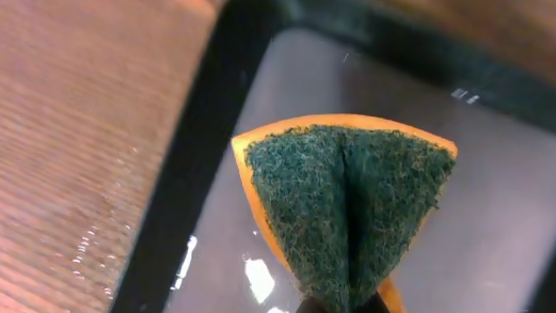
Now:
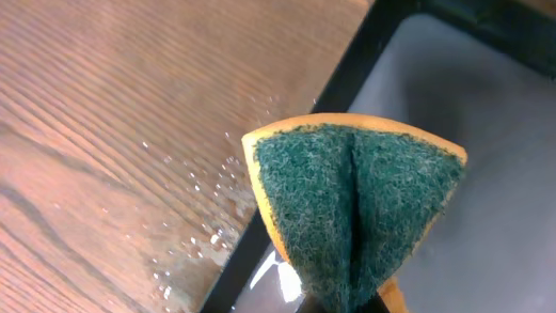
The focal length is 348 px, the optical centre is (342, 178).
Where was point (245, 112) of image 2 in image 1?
[98, 174]
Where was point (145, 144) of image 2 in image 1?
out of view
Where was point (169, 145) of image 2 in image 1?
[5, 227]
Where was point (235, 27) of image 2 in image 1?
[63, 66]
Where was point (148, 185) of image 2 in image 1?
out of view
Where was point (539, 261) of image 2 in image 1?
[468, 302]
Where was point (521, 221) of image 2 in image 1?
[443, 261]
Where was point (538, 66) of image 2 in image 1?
[439, 80]
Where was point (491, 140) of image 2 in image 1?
hidden
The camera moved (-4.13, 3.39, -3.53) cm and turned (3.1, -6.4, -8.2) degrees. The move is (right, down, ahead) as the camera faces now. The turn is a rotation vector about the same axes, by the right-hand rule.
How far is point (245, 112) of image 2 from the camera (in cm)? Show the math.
Match in image 1: (98, 174)
Lens distortion: small
Without the rotation = (98, 174) rotated by (-3.1, 6.4, 8.2) degrees = (154, 163)
Shift in x = 154 − 245 = -91 px
Pixels from centre = 154 − 342 = -188 px
Depth = (focal length × move right − pixels from centre × move ahead) ÷ shift = (348 × (-4.13) − (-188) × (-3.53)) ÷ (-91) = (-1437.24 − 663.64) ÷ (-91) = -2100.88 ÷ (-91) = 23.1 cm
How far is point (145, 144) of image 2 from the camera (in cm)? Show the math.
Match in image 1: out of view, so can't triangulate
Estimated depth ≈ 23.7 cm
